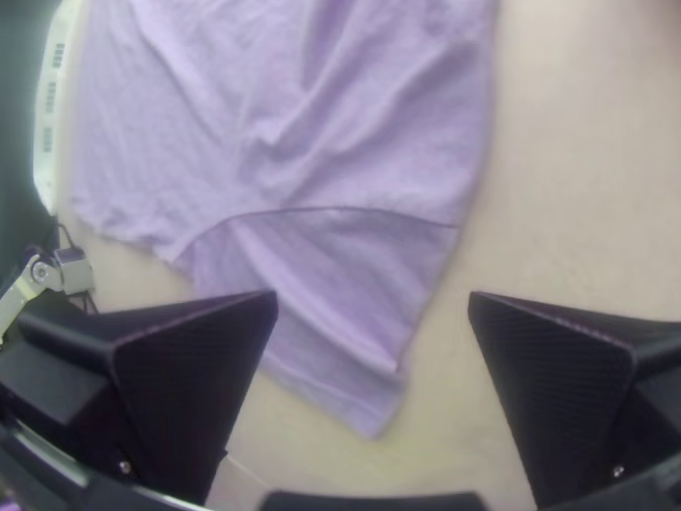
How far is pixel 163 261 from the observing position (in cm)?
30.4

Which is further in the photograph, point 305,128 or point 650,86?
point 305,128

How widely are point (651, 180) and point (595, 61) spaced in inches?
2.30

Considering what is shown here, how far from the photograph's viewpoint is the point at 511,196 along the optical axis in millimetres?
136

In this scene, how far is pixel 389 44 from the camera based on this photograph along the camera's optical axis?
0.145 metres

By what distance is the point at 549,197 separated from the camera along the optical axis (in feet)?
0.415

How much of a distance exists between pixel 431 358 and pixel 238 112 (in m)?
0.194

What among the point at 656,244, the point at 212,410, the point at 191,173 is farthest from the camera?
the point at 191,173

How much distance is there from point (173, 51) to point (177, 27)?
2.4 cm

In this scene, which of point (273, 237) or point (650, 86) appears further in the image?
point (273, 237)

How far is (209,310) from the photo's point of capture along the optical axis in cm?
7.4

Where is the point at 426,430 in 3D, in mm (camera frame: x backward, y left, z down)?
(-192, -51, 113)

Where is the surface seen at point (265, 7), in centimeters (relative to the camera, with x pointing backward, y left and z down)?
(-17.8, 5.5, -15.9)

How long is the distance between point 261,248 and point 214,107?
0.108 metres

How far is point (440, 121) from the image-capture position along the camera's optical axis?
0.471 feet

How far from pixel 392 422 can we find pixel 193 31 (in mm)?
331

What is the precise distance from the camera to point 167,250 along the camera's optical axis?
0.294 meters

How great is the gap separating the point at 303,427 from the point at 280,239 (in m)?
0.156

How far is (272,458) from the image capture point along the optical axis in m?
0.299

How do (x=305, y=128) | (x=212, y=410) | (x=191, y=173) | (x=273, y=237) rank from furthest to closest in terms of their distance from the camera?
1. (x=191, y=173)
2. (x=273, y=237)
3. (x=305, y=128)
4. (x=212, y=410)

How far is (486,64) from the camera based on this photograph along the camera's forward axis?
12.5 centimetres

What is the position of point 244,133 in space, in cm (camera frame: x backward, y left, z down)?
(-20.9, 6.5, -7.8)

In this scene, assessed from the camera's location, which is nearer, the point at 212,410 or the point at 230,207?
the point at 212,410
